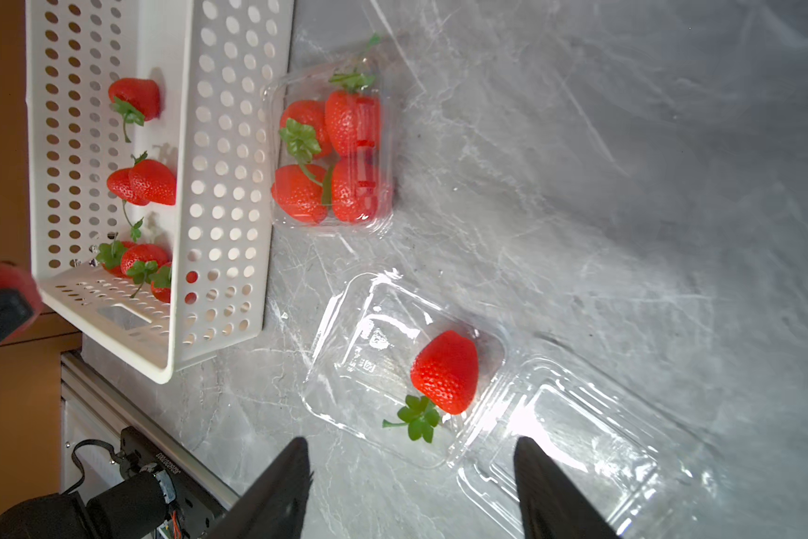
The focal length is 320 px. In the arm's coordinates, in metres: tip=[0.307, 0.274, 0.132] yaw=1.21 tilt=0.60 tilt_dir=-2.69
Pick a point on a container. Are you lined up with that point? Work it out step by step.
Container: pixel (351, 204)
Where the gripper would land, going straight down: (497, 350)
Offset right in the picture ≈ -0.084 m
Offset up in the picture ≈ 0.086 m
Picture right, in the arm's axes = (cos(yaw), sin(yaw)) = (cos(1.21), sin(1.21)) = (0.353, 0.936)
Picture up, in the arm's axes = (-sin(yaw), cos(yaw)) = (-0.936, 0.353)
Move = offset right × picture right + offset up × picture up = -0.084 × (0.353, 0.936) + 0.086 × (-0.936, 0.353) = (-0.110, -0.048) m
Target = tip + move = (0.307, 0.274) + (-0.110, -0.048) = (0.197, 0.226) m
Length of the move = √((-0.110)² + (-0.048)²) = 0.120 m
Lined up (within 0.02 m)? 0.120 ≥ 0.02, so no
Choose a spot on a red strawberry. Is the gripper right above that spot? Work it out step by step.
Red strawberry: pixel (444, 368)
Where the gripper would land, going straight down: (497, 350)
Offset right in the picture ≈ -0.022 m
Offset up in the picture ≈ -0.003 m
Picture right, in the arm's axes = (cos(yaw), sin(yaw)) = (cos(1.21), sin(1.21)) = (0.353, 0.936)
Picture up, in the arm's axes = (-sin(yaw), cos(yaw)) = (-0.936, 0.353)
Move = offset right × picture right + offset up × picture up = -0.022 × (0.353, 0.936) + (-0.003) × (-0.936, 0.353) = (-0.005, -0.022) m
Target = tip + move = (0.307, 0.274) + (-0.005, -0.022) = (0.302, 0.252) m
Length of the move = √((-0.005)² + (-0.022)²) = 0.023 m
Lined up (within 0.02 m)? 0.023 ≥ 0.02, so no
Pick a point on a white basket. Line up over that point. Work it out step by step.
White basket: pixel (207, 48)
Where the gripper would land, going straight down: (497, 350)
Offset right in the picture ≈ -0.172 m
Offset up in the picture ≈ 0.178 m
Picture right, in the arm's axes = (cos(yaw), sin(yaw)) = (cos(1.21), sin(1.21)) = (0.353, 0.936)
Picture up, in the arm's axes = (-sin(yaw), cos(yaw)) = (-0.936, 0.353)
Move = offset right × picture right + offset up × picture up = -0.172 × (0.353, 0.936) + 0.178 × (-0.936, 0.353) = (-0.227, -0.098) m
Target = tip + move = (0.307, 0.274) + (-0.227, -0.098) = (0.080, 0.176) m
Length of the move = √((-0.227)² + (-0.098)²) = 0.247 m
Lined up to begin with (within 0.02 m)? 0.247 ≥ 0.02, so no
